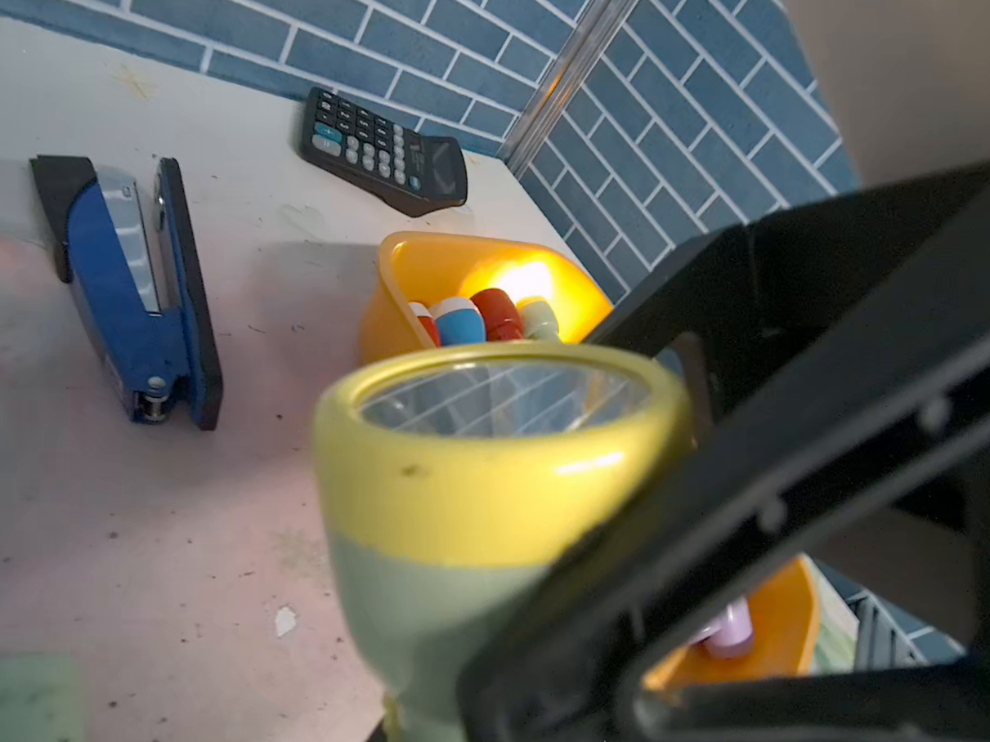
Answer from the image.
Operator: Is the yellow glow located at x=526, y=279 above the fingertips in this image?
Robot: yes
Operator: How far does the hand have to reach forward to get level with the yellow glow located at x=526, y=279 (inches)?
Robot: 15.4 in
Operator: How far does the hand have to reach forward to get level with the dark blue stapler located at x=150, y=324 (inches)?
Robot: 6.8 in
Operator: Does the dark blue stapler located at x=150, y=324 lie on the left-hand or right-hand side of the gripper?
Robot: left
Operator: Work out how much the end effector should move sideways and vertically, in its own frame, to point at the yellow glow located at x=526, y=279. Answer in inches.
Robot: 0.8 in left, then 1.4 in down
